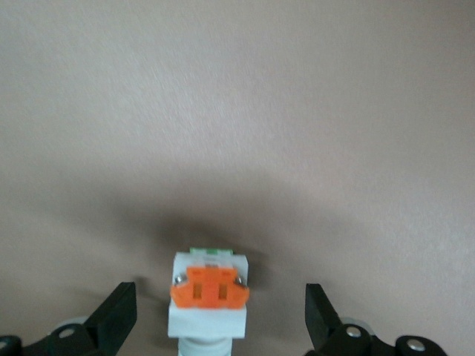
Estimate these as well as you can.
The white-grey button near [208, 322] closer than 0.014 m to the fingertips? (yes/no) No
